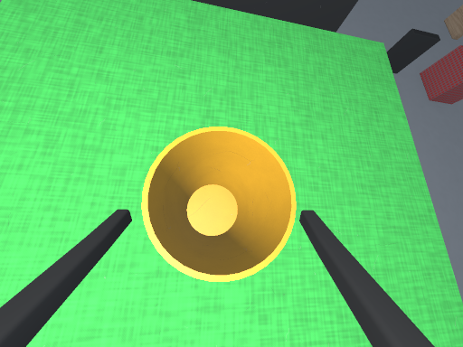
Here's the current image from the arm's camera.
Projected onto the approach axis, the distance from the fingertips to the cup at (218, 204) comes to 0.074 metres.
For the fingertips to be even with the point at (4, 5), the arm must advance 0.199 metres.
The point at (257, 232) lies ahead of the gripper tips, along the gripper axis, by 0.011 metres.
